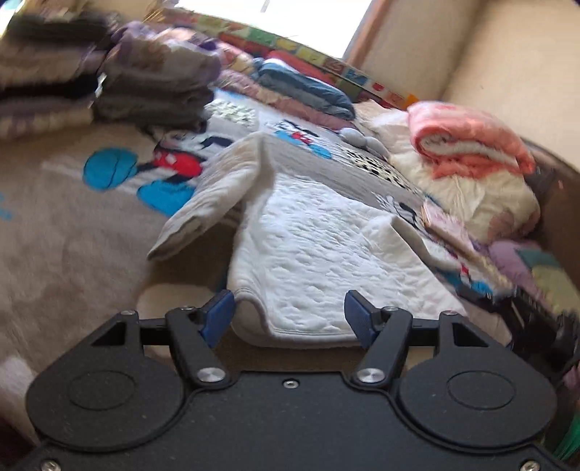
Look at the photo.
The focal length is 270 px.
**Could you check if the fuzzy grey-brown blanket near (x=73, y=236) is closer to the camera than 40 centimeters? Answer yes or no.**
Yes.

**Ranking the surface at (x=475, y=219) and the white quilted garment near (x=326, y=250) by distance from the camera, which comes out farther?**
surface at (x=475, y=219)

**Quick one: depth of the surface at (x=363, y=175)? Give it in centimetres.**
74

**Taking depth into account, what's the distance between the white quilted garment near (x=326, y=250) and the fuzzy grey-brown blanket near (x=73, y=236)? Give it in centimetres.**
28

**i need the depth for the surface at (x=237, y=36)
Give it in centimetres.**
134

